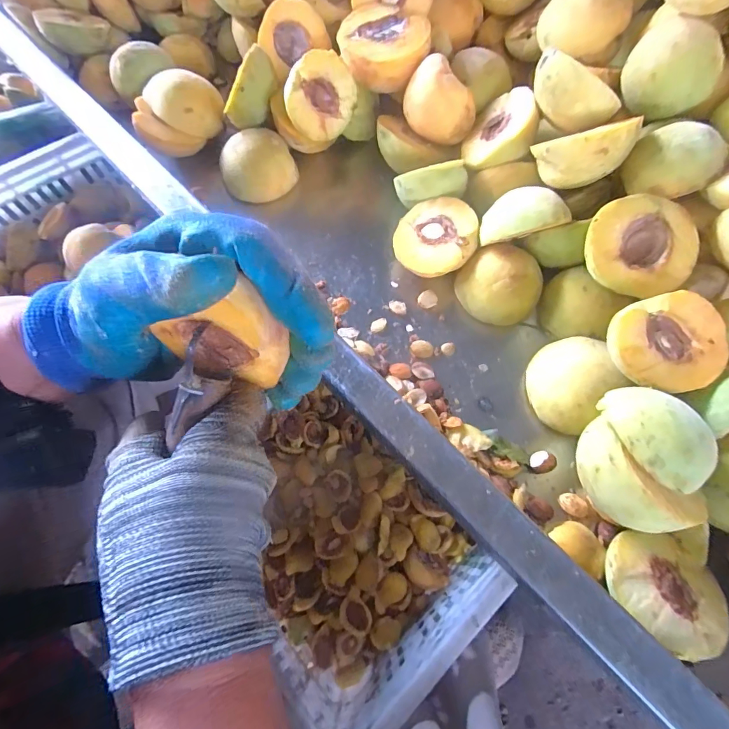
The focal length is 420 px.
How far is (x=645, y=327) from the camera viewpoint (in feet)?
0.82

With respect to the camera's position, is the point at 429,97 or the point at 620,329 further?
the point at 429,97

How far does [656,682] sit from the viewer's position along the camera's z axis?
19.6 centimetres

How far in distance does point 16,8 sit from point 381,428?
0.55m

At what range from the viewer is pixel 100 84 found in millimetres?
418

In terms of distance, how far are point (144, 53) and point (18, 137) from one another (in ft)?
1.46

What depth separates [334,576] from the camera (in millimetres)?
476

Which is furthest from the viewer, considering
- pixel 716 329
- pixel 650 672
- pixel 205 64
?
pixel 205 64

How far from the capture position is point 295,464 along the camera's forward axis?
1.702ft

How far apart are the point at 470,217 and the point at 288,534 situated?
0.39 m

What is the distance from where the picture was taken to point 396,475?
0.52 metres

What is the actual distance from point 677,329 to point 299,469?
0.41 m

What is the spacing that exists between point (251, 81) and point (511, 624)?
2.250 ft

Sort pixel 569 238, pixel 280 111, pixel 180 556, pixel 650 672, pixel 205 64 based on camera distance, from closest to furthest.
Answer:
pixel 180 556, pixel 650 672, pixel 569 238, pixel 280 111, pixel 205 64

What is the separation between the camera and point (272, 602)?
1.566 ft

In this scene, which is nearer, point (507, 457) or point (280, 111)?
point (507, 457)

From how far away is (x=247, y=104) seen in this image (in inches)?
14.00

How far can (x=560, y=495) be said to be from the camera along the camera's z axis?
27.5 cm

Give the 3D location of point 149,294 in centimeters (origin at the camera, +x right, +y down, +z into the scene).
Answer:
(-7.5, -2.4, 14.5)

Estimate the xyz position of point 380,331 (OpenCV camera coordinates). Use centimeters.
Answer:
(1.2, -2.6, 32.5)

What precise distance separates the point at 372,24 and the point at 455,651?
1.764ft

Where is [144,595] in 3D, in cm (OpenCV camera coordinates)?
(-7.6, 8.0, 14.4)
